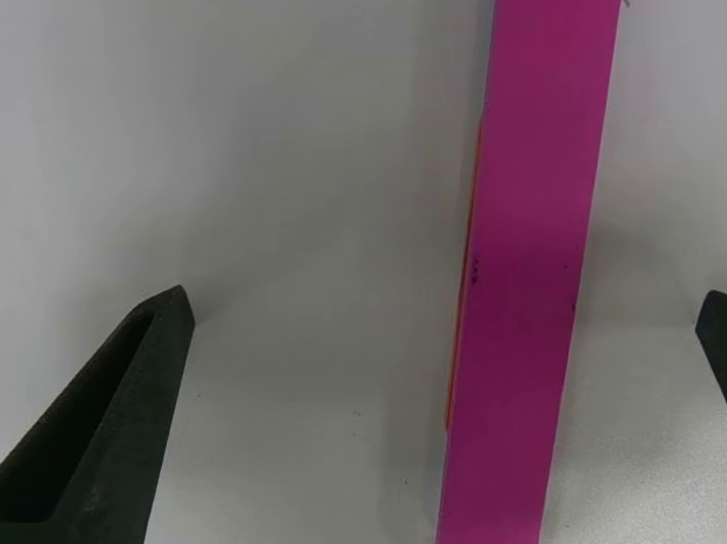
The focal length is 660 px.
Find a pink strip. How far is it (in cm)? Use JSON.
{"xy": [555, 14], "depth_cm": 10.4}
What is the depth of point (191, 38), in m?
0.117
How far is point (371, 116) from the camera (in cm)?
12.1
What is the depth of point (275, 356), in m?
0.131
